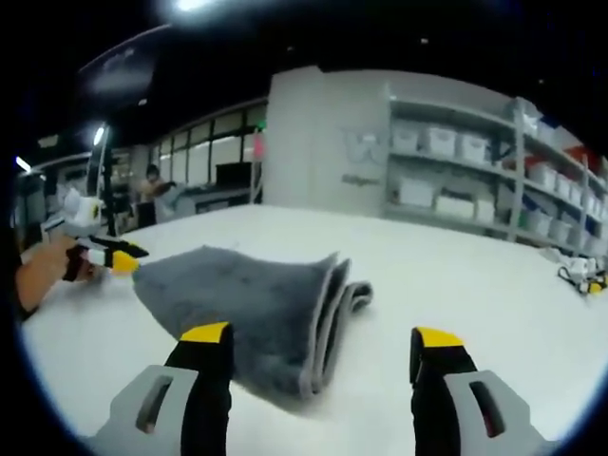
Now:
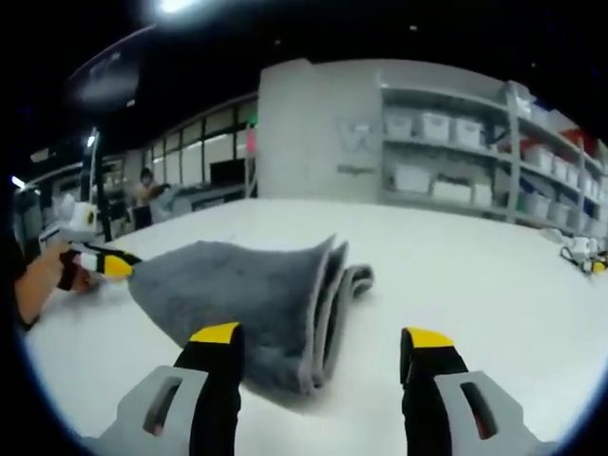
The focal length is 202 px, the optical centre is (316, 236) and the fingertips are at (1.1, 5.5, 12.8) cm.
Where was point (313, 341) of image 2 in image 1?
[314, 352]
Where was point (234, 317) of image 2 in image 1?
[233, 322]
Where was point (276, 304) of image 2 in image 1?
[280, 315]
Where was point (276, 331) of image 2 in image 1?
[279, 340]
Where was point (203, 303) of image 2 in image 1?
[209, 309]
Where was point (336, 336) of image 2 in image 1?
[335, 348]
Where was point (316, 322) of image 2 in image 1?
[318, 334]
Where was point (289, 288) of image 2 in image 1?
[292, 300]
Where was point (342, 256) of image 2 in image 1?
[344, 272]
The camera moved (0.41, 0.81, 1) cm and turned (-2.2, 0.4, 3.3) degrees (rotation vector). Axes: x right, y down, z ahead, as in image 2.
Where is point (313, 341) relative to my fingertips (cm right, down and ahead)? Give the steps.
In image 1: (314, 352)
Lens distortion: too large to triangulate
Depth ≈ 12.0 cm
Right of the camera ≈ -0.2 cm
Down from the camera ≈ 6.9 cm
Offset = (right, down, depth) − fingertips = (-0.2, 6.9, 12.0) − (1.1, 5.5, 12.8) = (-1.3, 1.4, -0.8) cm
Would closing now pinch that exact spot? maybe
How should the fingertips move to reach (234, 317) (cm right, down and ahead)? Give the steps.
In image 1: (233, 322)
Lens distortion: too large to triangulate
Depth ≈ 14.2 cm
Right of the camera ≈ -6.6 cm
Down from the camera ≈ 6.4 cm
Offset = (right, down, depth) − fingertips = (-6.6, 6.4, 14.2) − (1.1, 5.5, 12.8) = (-7.7, 0.9, 1.4) cm
Would closing now pinch that exact spot? no
